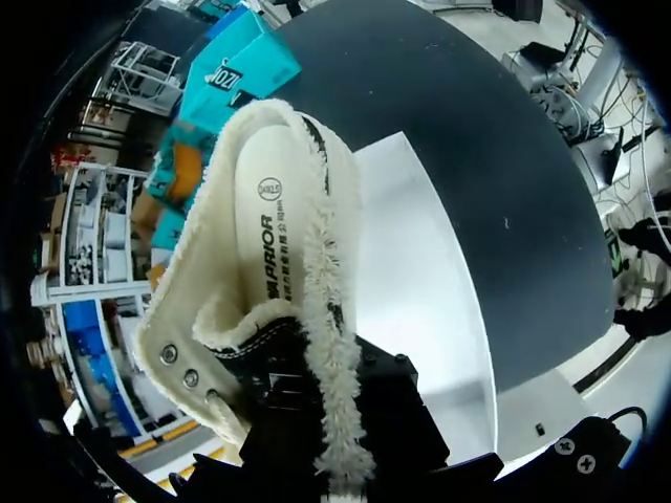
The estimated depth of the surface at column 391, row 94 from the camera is 31.1 cm.
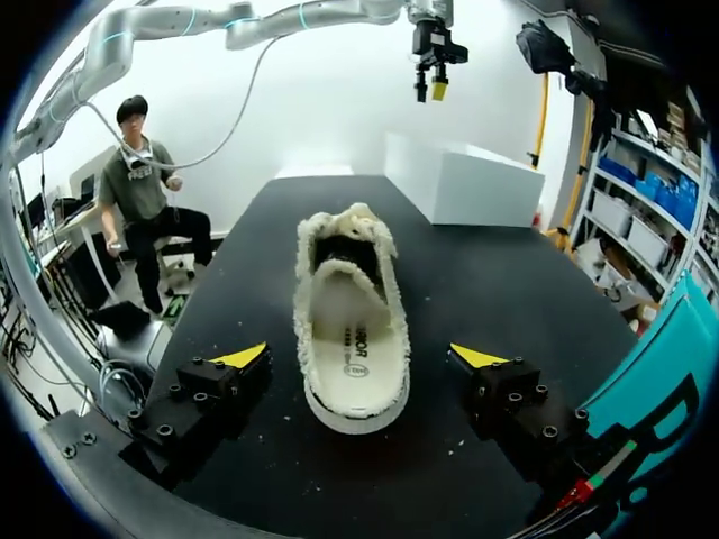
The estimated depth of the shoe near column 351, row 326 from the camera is 18.9 cm.
